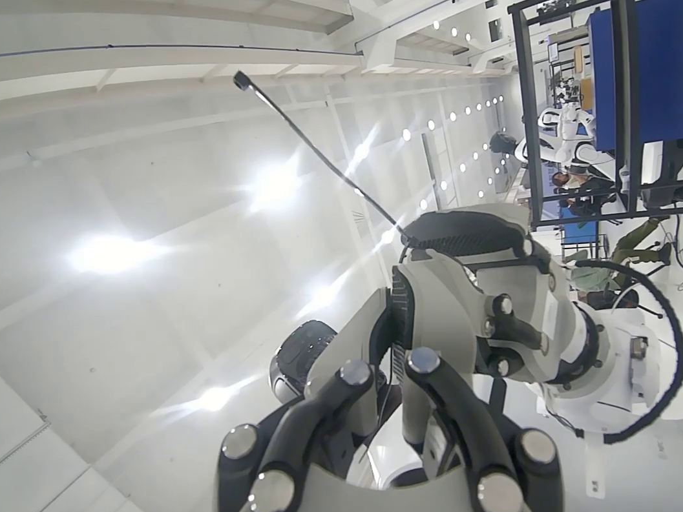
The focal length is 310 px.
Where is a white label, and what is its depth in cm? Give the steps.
Pixel: (596, 473)
Opposite edges: (593, 432), (595, 497)
Span in the image = √((595 - 593)² + (497 - 432)²) = 65 px
Real span ≈ 8.2 cm
Depth = focal length × real span / span in the image = 310 × 8.2 / 65 = 39.1 cm
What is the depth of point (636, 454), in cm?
40.7
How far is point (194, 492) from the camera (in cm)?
447.0
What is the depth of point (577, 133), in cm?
254.2
